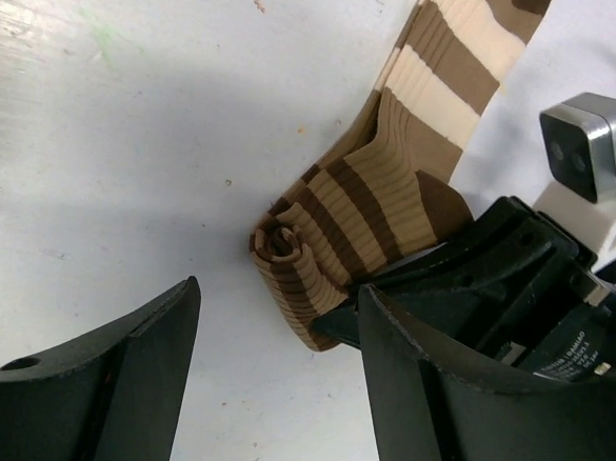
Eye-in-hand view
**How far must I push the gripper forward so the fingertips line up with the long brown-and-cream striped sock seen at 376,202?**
7.3 centimetres.

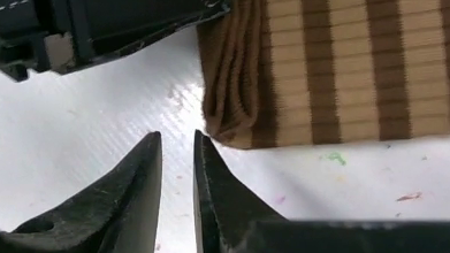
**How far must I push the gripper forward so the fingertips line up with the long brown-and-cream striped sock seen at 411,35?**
4.6 centimetres.

